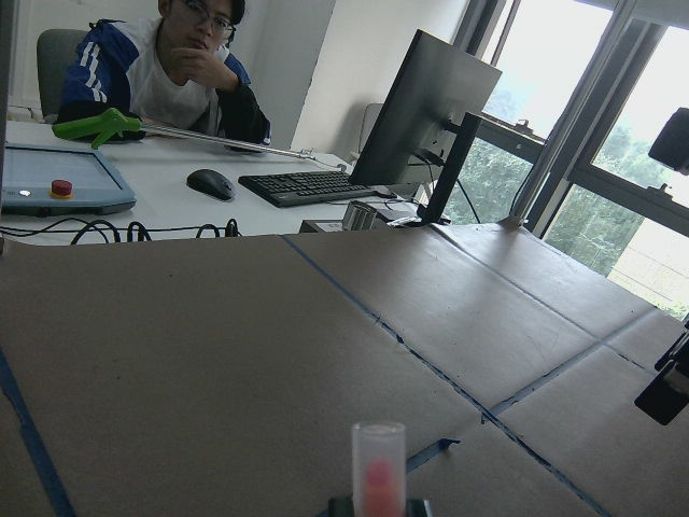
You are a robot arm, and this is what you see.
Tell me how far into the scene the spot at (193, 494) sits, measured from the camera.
The camera is separated from the spot at (193, 494) by 0.346 meters.
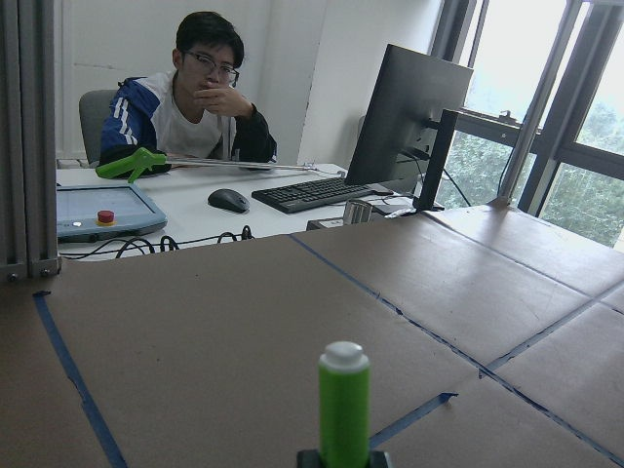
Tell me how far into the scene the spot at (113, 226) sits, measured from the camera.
The camera is separated from the spot at (113, 226) by 0.859 meters.
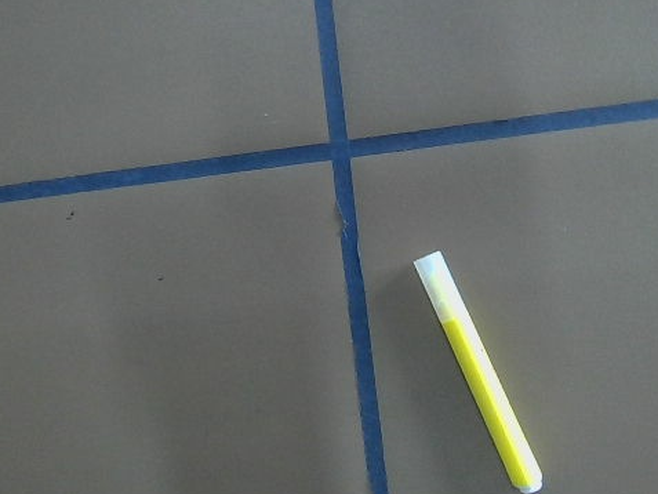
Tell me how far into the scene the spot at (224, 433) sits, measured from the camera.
The camera is separated from the spot at (224, 433) by 0.359 meters.
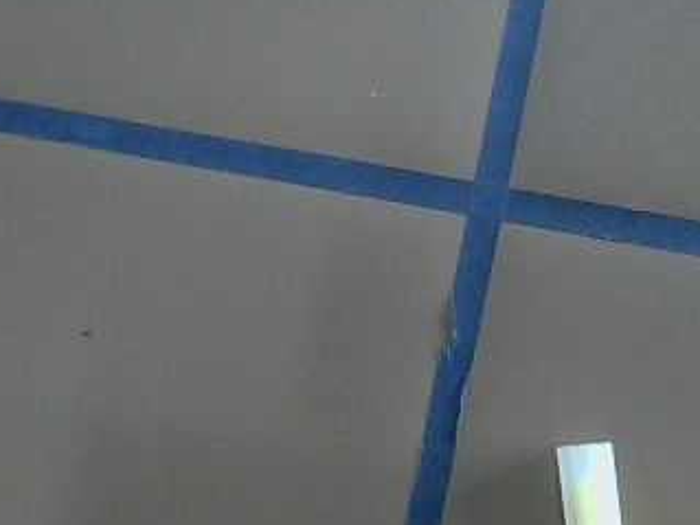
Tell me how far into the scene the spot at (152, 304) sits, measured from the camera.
The camera is separated from the spot at (152, 304) by 0.307 meters.
